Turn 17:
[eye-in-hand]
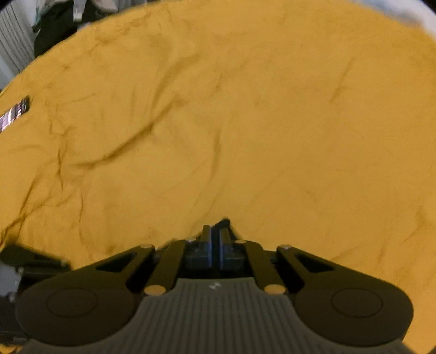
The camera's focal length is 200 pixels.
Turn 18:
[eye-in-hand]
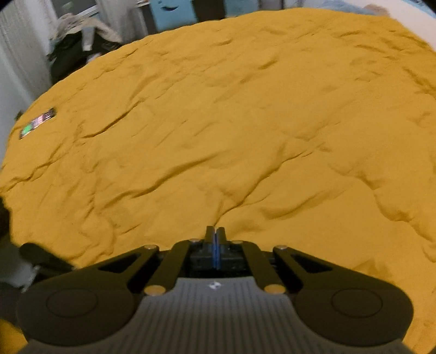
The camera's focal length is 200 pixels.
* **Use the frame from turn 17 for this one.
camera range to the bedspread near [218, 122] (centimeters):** 21.3
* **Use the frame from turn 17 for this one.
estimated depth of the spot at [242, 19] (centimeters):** 33.3
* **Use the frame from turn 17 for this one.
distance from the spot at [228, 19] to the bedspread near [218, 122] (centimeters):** 30.9
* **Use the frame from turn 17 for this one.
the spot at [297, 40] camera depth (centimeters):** 31.1
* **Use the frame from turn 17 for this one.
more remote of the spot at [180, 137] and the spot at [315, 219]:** spot at [180, 137]
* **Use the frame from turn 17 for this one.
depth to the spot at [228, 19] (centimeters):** 33.1
